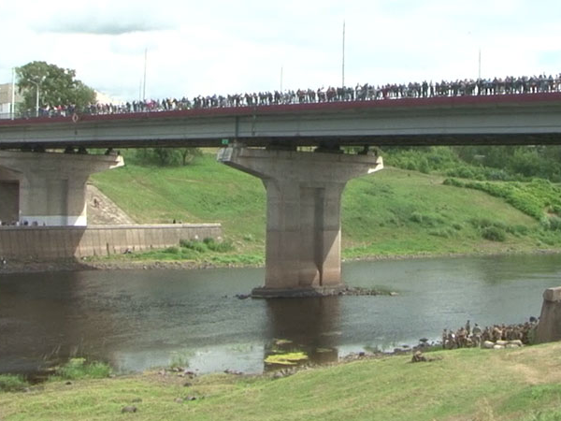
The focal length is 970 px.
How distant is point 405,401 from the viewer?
22.0m

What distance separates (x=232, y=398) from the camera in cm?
2668

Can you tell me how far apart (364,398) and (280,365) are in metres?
15.4

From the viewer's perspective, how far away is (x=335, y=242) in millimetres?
64891

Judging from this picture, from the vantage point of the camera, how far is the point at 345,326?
49.3 meters

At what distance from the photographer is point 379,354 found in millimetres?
39518

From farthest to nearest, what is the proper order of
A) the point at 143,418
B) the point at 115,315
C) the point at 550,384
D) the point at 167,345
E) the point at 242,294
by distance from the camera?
the point at 242,294 → the point at 115,315 → the point at 167,345 → the point at 143,418 → the point at 550,384

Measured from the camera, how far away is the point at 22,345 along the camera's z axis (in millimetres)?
42672

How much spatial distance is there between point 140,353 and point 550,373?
22.2m

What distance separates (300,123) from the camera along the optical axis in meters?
59.3

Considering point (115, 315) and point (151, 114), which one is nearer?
point (115, 315)

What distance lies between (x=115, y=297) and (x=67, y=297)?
3.02 meters

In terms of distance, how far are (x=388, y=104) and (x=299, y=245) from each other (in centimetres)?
1396

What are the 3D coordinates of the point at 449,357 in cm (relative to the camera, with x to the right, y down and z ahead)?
(477, 416, 2740)

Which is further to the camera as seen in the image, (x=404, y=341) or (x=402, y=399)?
(x=404, y=341)

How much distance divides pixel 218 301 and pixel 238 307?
283 centimetres

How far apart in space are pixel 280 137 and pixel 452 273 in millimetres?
25590

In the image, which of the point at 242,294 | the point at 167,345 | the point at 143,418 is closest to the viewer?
the point at 143,418

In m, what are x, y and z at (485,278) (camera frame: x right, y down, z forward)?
(16.01, 5.29, 75.74)

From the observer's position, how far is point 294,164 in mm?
63527

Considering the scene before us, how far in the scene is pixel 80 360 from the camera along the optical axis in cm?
3889

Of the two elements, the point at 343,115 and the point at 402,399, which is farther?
the point at 343,115

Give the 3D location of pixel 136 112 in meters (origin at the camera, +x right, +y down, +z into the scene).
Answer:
(-10.06, -6.85, 67.58)
